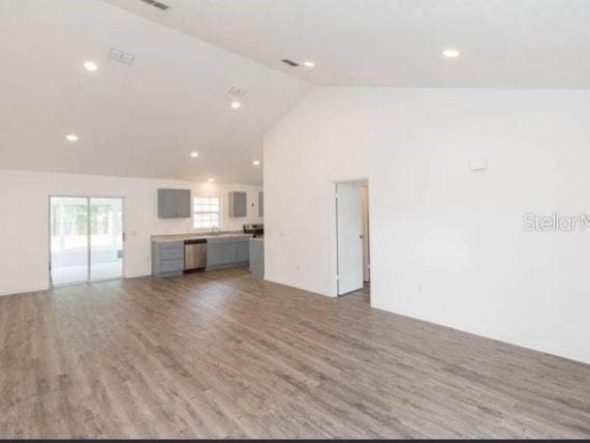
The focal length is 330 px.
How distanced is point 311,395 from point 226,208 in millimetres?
7503

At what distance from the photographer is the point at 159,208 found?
8.09m

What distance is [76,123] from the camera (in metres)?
5.12

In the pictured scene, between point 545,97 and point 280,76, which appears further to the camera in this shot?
point 280,76

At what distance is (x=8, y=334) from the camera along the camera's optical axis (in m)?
3.97

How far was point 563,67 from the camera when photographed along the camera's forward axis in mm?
2712

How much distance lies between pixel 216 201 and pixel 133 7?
21.0ft

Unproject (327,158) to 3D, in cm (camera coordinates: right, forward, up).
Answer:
(54, 559, 106)

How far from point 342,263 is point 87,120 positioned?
185 inches

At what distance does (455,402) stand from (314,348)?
1.42m

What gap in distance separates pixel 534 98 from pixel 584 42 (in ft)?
4.24

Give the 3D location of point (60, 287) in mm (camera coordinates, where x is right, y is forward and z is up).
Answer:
(-4683, 6530, -1309)

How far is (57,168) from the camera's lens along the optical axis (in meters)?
6.43

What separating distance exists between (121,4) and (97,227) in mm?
5344

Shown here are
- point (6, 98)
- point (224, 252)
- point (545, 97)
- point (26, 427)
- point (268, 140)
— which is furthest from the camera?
point (224, 252)

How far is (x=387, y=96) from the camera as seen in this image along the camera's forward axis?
15.4 feet

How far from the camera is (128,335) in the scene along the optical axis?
390 centimetres

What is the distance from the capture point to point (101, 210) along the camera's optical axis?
7332mm

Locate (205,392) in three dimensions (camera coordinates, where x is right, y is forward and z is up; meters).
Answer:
(-0.73, 2.67, -1.38)

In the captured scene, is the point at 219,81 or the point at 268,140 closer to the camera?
the point at 219,81

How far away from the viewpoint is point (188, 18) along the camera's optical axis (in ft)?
10.6

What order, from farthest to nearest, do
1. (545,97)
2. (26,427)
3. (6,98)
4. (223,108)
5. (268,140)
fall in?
(268,140)
(223,108)
(6,98)
(545,97)
(26,427)
